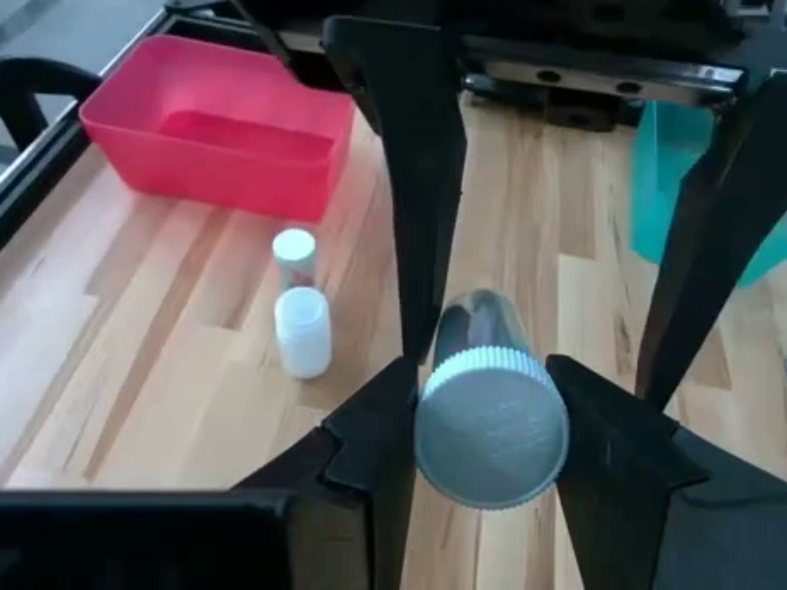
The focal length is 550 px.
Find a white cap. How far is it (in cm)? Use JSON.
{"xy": [492, 419], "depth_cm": 8.6}
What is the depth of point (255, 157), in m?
0.39
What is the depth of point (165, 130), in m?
0.49
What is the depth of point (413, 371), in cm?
9.5
